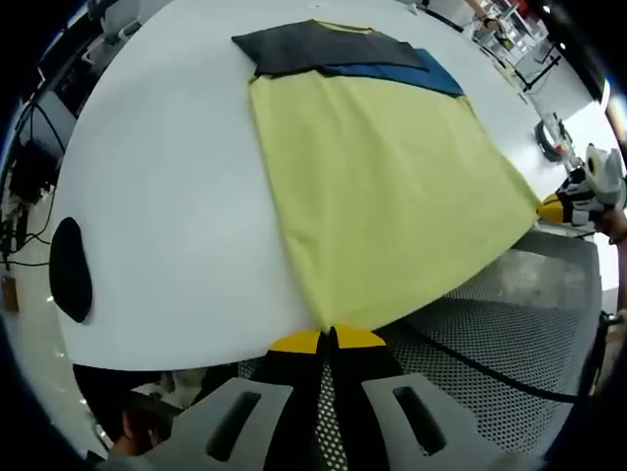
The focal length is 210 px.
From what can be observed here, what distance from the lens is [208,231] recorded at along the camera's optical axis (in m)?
0.139

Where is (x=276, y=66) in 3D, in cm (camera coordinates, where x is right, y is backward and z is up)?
(-4.8, -20.1, 21.6)

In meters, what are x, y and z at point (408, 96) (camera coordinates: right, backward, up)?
(0.134, -0.226, 0.198)

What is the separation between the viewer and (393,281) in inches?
5.92

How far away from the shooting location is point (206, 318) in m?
0.122

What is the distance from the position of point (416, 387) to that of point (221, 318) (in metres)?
0.121

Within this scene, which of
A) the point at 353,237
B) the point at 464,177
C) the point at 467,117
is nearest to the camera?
the point at 353,237

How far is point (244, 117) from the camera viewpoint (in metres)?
0.176

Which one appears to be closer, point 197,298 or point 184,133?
point 197,298

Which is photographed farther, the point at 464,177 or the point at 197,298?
the point at 464,177

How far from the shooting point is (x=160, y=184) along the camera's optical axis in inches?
5.70

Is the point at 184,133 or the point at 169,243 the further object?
the point at 184,133

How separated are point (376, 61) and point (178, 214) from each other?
35.7 centimetres

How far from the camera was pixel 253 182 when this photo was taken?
15.6cm

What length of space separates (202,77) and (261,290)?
286 millimetres

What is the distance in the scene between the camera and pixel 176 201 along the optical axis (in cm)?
14.2

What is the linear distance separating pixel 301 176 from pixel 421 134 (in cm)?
15.7

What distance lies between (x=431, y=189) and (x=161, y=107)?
330 mm

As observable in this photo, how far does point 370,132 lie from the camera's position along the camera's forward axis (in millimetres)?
187

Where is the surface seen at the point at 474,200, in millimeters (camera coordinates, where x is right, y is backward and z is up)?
(185, -186, 40)

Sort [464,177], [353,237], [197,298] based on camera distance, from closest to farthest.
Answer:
1. [197,298]
2. [353,237]
3. [464,177]

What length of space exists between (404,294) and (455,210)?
0.349 ft

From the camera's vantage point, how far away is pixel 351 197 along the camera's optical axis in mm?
162
